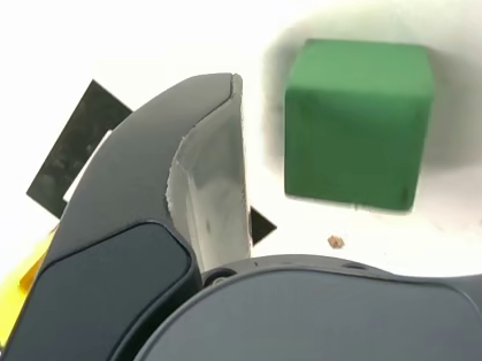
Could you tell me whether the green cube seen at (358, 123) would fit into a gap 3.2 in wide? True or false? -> true
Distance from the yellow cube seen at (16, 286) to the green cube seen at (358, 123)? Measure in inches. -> 4.8
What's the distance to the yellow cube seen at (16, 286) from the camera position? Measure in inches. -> 5.8
